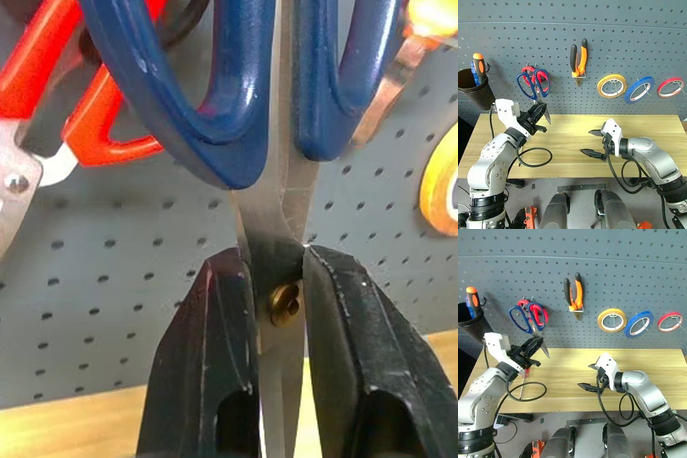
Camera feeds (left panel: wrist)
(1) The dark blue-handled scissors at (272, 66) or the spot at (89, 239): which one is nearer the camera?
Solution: The dark blue-handled scissors at (272, 66).
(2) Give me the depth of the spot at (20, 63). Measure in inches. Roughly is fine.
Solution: ~5 in.
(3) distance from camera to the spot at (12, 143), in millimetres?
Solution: ~139 mm.
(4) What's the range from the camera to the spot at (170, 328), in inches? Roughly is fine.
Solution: ~3 in.
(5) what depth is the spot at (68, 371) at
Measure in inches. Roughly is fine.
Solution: ~11 in.
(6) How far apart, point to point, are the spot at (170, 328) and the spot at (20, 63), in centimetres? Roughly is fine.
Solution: ~9 cm.
